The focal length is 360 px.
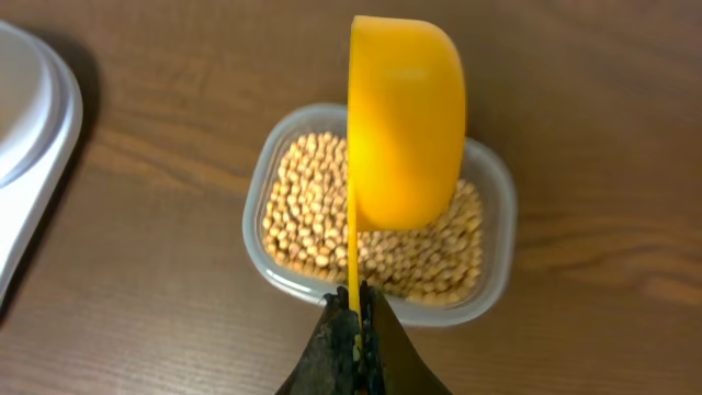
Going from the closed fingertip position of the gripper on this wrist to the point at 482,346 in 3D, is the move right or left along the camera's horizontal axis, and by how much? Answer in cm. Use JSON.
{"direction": "right", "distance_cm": 10.2}

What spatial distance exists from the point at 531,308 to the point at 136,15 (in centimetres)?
41.5

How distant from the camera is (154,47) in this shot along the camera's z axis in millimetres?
305

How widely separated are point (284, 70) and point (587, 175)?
0.283 m

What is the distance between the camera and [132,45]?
304 millimetres

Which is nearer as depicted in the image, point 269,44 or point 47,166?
point 47,166

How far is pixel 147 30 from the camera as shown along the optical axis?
309 millimetres

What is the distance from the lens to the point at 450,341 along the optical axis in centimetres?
26.7

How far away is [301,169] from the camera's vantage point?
0.230 meters

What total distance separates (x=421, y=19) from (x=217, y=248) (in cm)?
27.7

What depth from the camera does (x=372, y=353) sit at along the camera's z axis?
64mm

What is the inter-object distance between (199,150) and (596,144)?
34.9 cm

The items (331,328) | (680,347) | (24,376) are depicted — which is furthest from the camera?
(680,347)

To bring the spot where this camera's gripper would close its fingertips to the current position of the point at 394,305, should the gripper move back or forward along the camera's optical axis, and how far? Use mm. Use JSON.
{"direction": "forward", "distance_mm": 105}

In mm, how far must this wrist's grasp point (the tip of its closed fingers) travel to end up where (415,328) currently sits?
191

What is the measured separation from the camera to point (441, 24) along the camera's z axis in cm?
33.9

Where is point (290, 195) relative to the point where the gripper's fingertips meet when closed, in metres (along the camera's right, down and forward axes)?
(-0.036, -0.035, 0.129)

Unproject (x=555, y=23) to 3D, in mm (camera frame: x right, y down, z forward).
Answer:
(208, -172, 353)

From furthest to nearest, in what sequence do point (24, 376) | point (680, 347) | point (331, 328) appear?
1. point (680, 347)
2. point (24, 376)
3. point (331, 328)

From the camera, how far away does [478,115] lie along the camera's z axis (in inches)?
12.55

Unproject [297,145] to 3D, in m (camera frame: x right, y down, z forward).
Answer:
(-0.033, -0.033, 0.233)

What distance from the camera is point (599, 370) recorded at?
0.890 ft

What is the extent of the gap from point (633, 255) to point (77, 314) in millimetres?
437

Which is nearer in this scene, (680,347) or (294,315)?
(294,315)

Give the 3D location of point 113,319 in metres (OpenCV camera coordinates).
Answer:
(-0.166, 0.088, 0.250)

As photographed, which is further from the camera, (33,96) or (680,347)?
(680,347)

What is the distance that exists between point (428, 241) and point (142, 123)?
9.58 inches
